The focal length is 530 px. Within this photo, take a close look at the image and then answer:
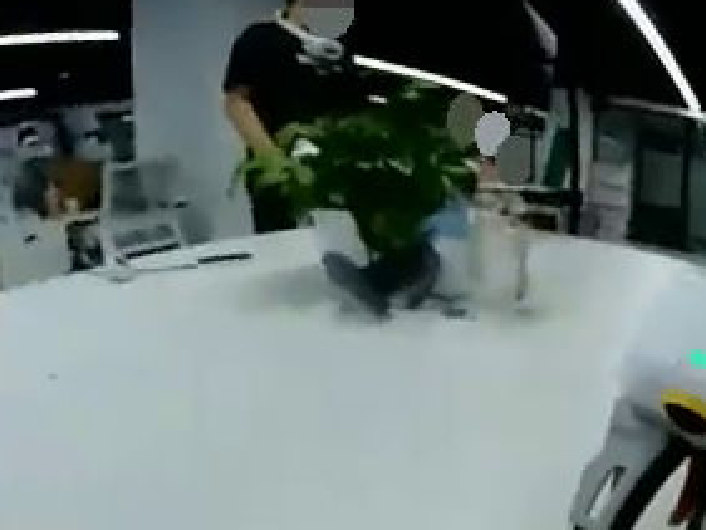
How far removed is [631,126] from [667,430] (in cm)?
508.0

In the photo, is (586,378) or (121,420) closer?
(121,420)

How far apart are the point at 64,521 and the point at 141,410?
16.5 centimetres

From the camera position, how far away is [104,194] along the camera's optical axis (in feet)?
8.19

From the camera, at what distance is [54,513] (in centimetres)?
29.4

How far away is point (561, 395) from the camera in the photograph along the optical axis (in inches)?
19.41

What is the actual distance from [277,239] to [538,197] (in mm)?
953

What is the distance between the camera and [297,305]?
77.2cm

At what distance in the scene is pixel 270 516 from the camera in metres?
0.31

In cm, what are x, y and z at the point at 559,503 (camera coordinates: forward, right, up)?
(32.3, 14.7, -15.7)

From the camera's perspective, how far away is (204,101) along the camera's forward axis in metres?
3.13

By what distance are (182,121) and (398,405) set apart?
10.638ft

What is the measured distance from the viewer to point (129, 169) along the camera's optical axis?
8.335 feet

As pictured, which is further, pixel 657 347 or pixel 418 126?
pixel 418 126

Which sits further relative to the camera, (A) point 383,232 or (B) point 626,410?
(A) point 383,232

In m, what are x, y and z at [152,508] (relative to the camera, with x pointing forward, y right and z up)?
(0.309, -0.135, -0.158)

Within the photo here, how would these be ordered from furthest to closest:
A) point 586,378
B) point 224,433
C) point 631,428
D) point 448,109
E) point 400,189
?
point 448,109 > point 400,189 > point 586,378 > point 224,433 > point 631,428

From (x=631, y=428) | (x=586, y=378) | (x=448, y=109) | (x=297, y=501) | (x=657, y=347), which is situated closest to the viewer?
(x=657, y=347)

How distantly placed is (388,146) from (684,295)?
0.62 meters

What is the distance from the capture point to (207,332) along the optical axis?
25.88 inches

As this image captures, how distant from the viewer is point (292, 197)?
0.81 metres

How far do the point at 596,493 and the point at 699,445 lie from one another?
53 millimetres

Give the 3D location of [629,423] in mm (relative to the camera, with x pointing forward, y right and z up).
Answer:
(209, 126, -64)
